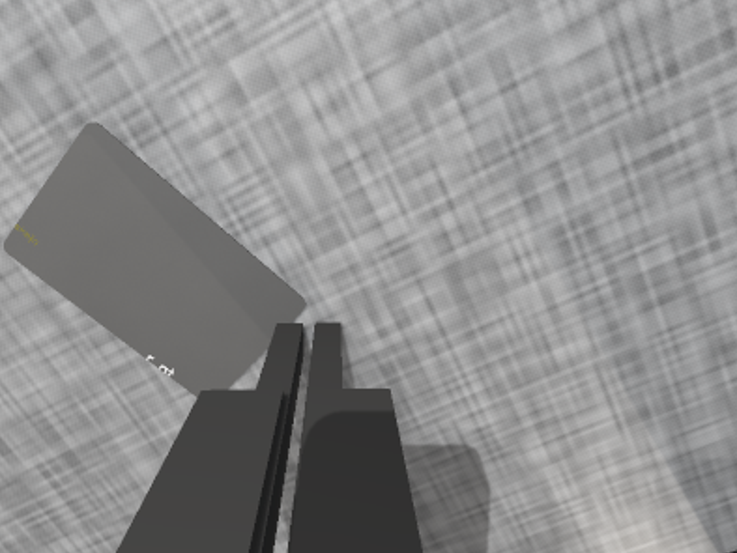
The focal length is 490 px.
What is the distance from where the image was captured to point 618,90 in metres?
0.145

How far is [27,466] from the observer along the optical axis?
178 mm

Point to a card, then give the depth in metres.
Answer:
[150, 266], 0.156 metres

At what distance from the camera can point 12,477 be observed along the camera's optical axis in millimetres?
180

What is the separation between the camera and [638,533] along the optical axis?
0.190 meters

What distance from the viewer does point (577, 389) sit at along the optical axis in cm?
17.2

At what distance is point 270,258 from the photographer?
0.515 ft

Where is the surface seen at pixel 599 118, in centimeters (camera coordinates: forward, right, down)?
(14.7, 6.7, -4.6)

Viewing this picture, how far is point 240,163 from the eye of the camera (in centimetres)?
14.8

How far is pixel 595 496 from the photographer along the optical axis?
0.607 feet
